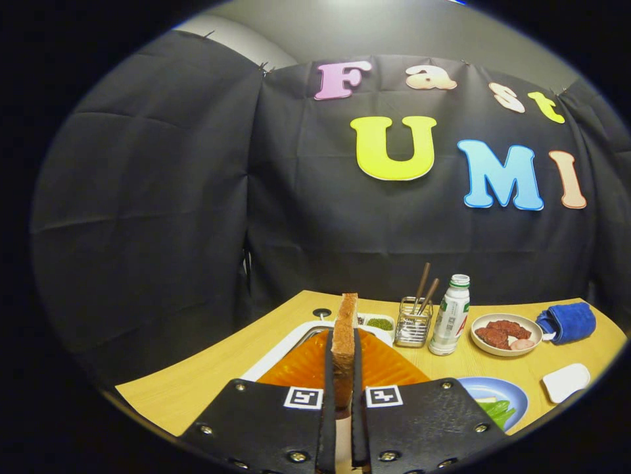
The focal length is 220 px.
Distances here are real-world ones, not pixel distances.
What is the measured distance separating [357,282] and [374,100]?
0.80 m

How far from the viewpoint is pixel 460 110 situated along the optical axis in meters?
0.54

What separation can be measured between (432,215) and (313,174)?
1.447 feet

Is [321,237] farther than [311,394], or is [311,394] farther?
[321,237]

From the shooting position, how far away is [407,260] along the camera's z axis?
0.65 metres

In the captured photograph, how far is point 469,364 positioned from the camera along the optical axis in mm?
273

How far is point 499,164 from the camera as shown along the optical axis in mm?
504

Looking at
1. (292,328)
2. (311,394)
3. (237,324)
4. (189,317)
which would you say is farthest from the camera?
(237,324)

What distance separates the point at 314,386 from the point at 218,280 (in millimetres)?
801

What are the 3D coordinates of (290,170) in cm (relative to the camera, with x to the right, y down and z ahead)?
(-9.7, -28.2, 76.8)

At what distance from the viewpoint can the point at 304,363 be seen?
0.09 m

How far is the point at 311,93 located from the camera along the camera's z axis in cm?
74.5

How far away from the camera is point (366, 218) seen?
0.69 meters

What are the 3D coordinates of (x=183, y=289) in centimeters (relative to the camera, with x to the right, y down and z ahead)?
(-47.6, 20.1, 64.1)

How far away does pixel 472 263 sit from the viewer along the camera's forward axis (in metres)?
0.57

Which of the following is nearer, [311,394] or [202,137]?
[311,394]

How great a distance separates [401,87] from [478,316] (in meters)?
1.00

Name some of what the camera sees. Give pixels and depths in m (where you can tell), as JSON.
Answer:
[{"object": "rolled blue cloth", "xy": [569, 322]}, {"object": "white block", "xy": [566, 382]}, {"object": "white bottle", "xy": [449, 316], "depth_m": 0.315}, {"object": "wooden table", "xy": [214, 375], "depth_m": 0.300}, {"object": "white tray", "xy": [286, 345], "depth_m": 0.208}, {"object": "blue plate", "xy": [510, 390]}]
